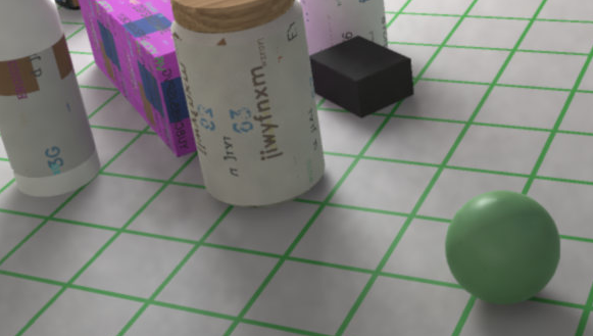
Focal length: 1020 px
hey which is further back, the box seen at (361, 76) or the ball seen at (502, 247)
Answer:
The box.
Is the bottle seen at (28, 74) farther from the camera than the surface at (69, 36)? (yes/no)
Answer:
No.
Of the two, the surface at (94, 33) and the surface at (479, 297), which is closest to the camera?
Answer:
The surface at (479, 297).
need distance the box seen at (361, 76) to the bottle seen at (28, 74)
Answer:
Roughly 0.220 m.
